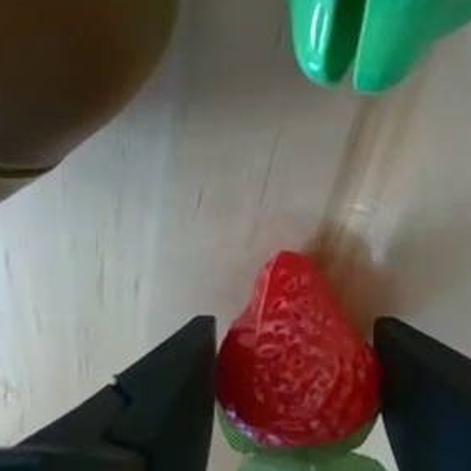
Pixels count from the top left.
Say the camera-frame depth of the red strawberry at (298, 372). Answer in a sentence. The camera's distance to the red strawberry at (298, 372) comes out to 3.7 in.
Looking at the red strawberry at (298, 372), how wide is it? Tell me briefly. The red strawberry at (298, 372) has a width of 1.1 in.
